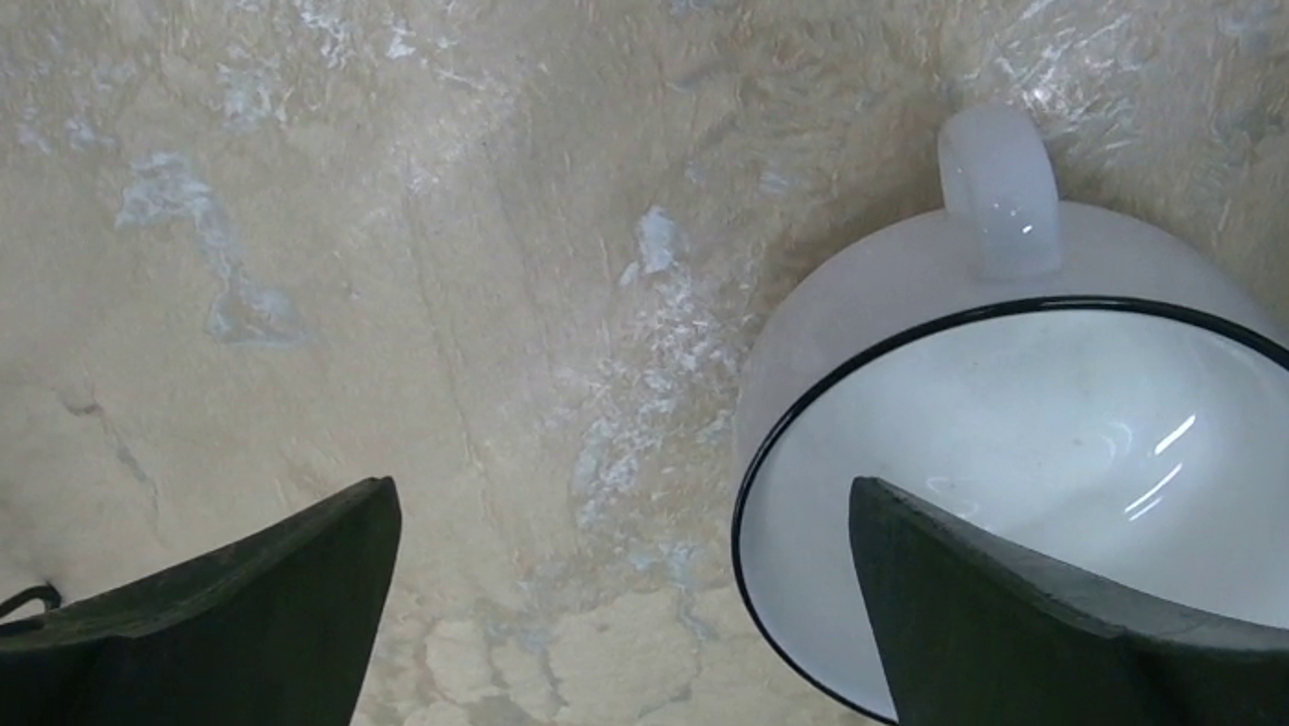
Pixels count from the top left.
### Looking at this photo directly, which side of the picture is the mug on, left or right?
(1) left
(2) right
(2)

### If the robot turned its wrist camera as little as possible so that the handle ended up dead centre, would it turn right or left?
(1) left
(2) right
(2)

